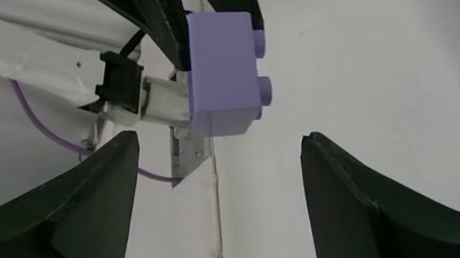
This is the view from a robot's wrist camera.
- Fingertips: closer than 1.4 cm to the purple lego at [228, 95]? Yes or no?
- No.
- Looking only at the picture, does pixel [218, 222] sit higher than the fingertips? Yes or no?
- No.
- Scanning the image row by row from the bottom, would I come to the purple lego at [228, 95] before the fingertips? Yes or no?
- No.
